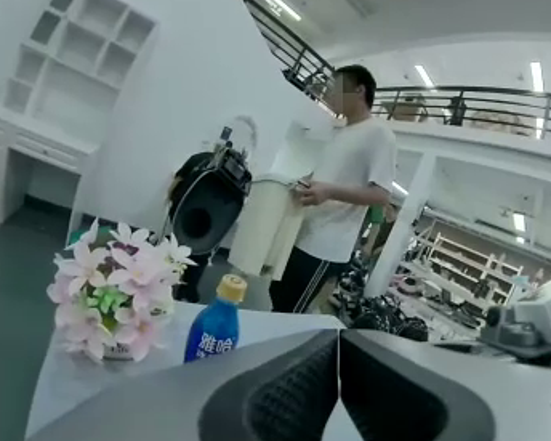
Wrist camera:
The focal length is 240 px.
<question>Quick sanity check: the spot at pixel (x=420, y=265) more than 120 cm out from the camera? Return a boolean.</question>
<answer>true</answer>
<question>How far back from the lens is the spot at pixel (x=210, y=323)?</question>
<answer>Its depth is about 28 cm.</answer>
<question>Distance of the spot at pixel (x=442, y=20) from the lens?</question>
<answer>About 304 cm from the camera.</answer>
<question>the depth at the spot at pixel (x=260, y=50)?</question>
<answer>Maybe 237 cm.</answer>
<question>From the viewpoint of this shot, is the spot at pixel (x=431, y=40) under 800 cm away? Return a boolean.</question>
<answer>true</answer>
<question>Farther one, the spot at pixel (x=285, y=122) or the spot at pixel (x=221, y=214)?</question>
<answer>The spot at pixel (x=285, y=122) sits farther back.</answer>
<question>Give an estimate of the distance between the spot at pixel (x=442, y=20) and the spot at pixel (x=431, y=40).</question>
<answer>That's roughly 49 cm.</answer>
